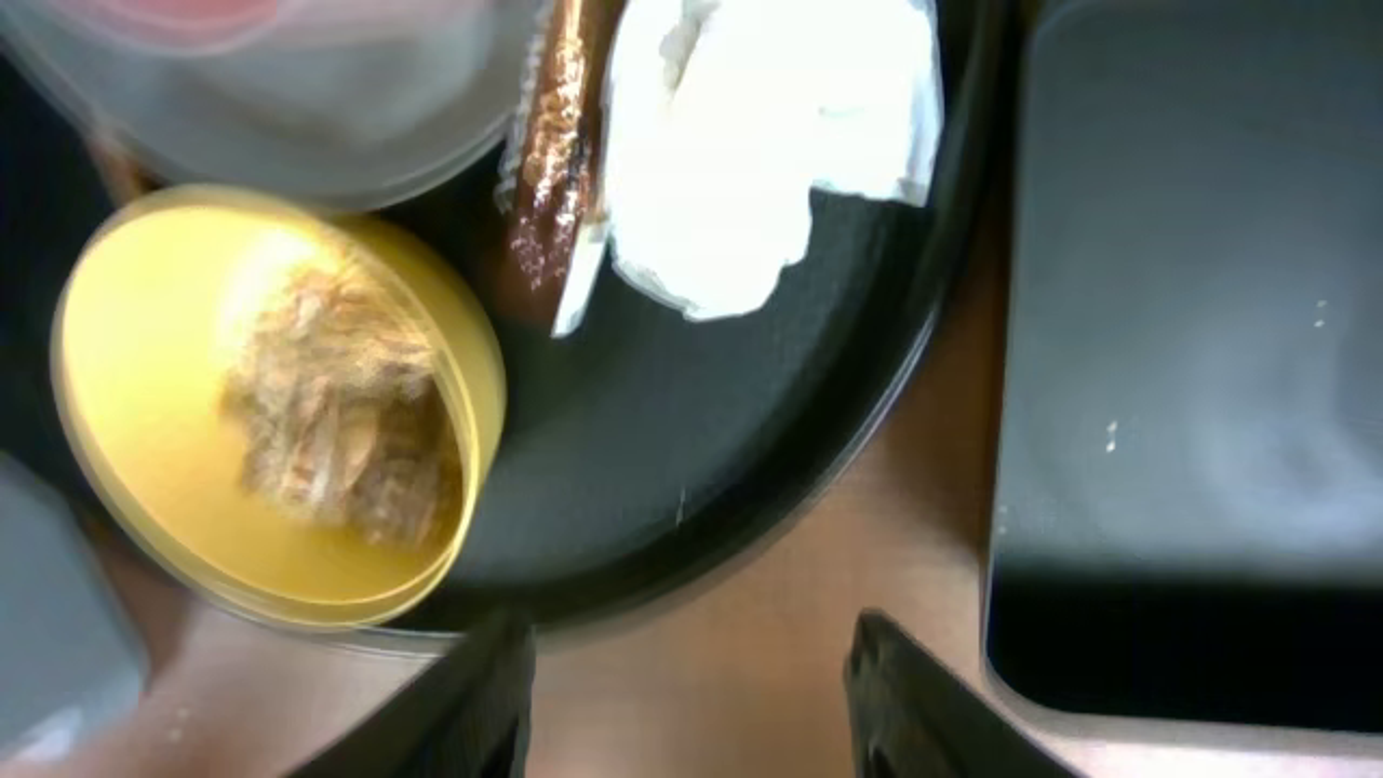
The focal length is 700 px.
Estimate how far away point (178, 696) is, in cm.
30.8
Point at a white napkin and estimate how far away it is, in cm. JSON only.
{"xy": [774, 94], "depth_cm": 14.9}
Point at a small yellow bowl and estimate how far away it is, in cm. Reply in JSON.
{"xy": [189, 256], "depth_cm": 19.4}
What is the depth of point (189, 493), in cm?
21.9
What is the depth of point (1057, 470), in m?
0.195
